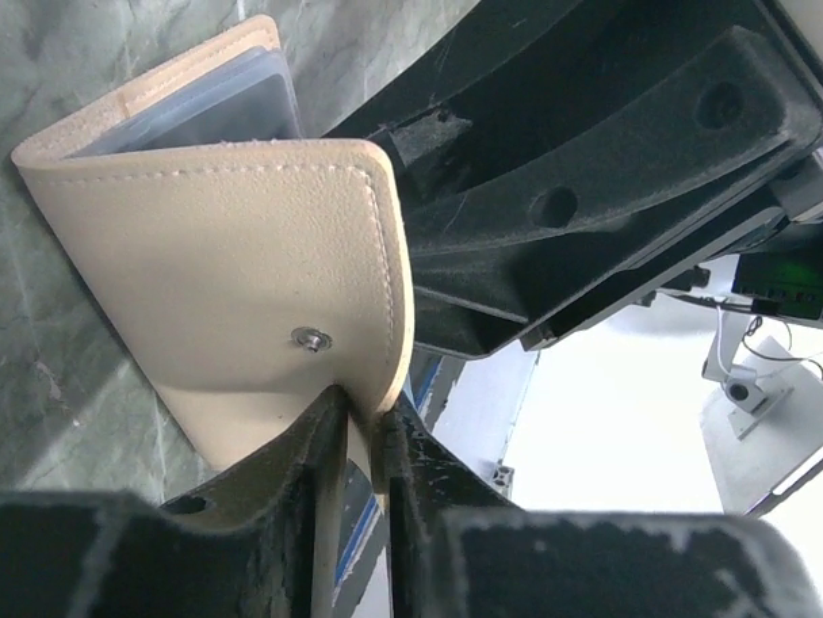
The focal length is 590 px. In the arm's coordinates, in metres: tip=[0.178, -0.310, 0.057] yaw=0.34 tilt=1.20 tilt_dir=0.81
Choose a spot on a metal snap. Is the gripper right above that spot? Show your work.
Metal snap: at (312, 339)
Where the gripper would land: (194, 354)
Error right in the image ≈ -0.017 m, after correcting for the viewing angle (in raw pixels, the point is right of the landing spot)
Error up in the image ≈ 0.023 m
Image right, in the arm's axes = (cos(yaw), sin(yaw)) = (cos(0.34), sin(0.34)) = (0.943, 0.333)
Image up, in the arm's axes = (-sin(yaw), cos(yaw)) = (-0.333, 0.943)
Move = error right · image right + error up · image up = -0.017 · (0.943, 0.333) + 0.023 · (-0.333, 0.943) = (-0.024, 0.016) m
Target = tip + move = (0.178, -0.310) + (-0.024, 0.016) = (0.154, -0.294) m
Distance to move = √((-0.024)² + 0.016²) = 0.029 m
Lined up (within 0.02 m)? 0.029 ≥ 0.02, so no
